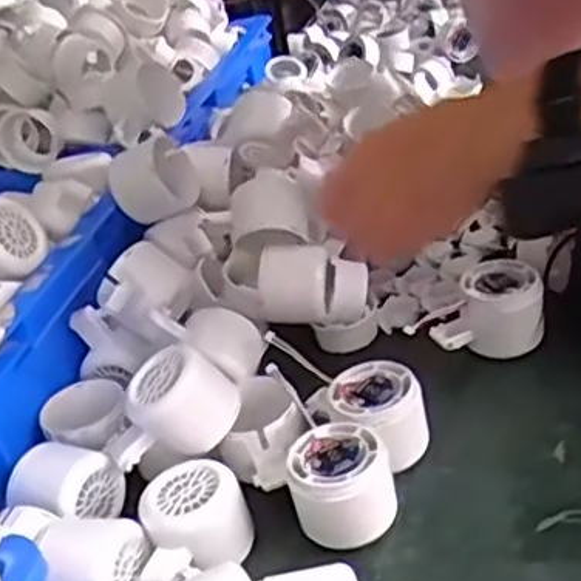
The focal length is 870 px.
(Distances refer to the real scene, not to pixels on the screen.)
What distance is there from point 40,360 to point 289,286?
0.611 ft

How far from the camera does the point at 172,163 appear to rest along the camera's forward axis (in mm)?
707

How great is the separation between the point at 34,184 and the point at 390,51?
0.601 metres

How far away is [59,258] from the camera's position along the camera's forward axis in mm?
621

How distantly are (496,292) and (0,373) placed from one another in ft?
1.096

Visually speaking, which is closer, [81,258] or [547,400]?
[547,400]

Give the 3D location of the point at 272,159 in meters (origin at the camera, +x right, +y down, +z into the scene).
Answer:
(-0.015, -0.111, 0.757)

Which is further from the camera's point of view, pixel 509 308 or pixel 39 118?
pixel 39 118

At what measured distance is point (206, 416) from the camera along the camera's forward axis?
538 millimetres

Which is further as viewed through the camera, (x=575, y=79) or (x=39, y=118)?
(x=39, y=118)

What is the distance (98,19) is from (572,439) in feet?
1.845

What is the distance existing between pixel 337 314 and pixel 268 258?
0.068 m

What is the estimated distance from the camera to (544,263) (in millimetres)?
615

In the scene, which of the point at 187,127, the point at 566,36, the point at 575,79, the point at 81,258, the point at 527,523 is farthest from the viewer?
the point at 187,127

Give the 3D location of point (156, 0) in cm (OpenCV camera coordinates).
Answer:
(-14.1, -30.7, 95.6)

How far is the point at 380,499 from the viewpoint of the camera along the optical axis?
495 millimetres

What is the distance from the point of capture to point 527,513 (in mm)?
487

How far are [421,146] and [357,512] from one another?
8.07 inches

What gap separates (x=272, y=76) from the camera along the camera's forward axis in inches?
41.37

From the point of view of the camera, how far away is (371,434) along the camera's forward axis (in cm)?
50.0

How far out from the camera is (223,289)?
0.645 metres

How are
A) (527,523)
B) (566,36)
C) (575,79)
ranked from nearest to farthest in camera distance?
1. (575,79)
2. (527,523)
3. (566,36)

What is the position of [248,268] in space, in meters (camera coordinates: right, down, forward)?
(-0.032, -0.017, 0.666)
